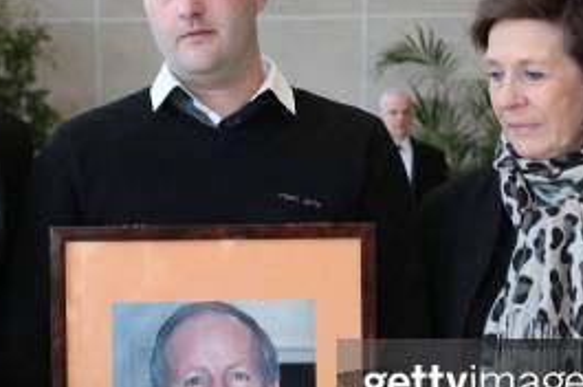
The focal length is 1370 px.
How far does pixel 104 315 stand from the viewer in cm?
196

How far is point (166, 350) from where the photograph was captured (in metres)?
1.99

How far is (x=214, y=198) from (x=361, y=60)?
11.0m

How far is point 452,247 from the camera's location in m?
2.19

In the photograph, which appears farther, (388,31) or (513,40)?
(388,31)

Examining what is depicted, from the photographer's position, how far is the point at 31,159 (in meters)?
2.24

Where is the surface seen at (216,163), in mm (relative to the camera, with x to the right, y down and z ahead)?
(-114, -45, 2083)

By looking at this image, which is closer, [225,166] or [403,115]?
[225,166]

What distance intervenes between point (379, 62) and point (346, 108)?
10840 mm

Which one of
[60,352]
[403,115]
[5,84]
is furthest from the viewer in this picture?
[5,84]

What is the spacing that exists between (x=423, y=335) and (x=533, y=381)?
0.18 metres

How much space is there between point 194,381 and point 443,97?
10802 millimetres

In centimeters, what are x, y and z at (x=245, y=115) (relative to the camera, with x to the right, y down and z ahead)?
(-7, -12, 210)

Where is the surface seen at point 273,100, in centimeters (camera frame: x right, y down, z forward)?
(-3, -14, 213)

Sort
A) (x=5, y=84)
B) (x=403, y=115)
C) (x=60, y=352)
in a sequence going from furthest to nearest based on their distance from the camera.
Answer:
(x=5, y=84) → (x=403, y=115) → (x=60, y=352)

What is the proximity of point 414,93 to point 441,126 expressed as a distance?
57 centimetres

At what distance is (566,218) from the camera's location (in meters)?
2.08

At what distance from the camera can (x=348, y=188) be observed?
6.88 feet

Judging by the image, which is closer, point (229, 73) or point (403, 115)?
point (229, 73)

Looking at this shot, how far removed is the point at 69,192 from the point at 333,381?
49 centimetres

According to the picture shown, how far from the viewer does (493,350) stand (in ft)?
6.84

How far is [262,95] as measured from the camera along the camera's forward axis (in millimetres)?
2119

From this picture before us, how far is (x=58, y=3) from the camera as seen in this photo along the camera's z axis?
42.6ft
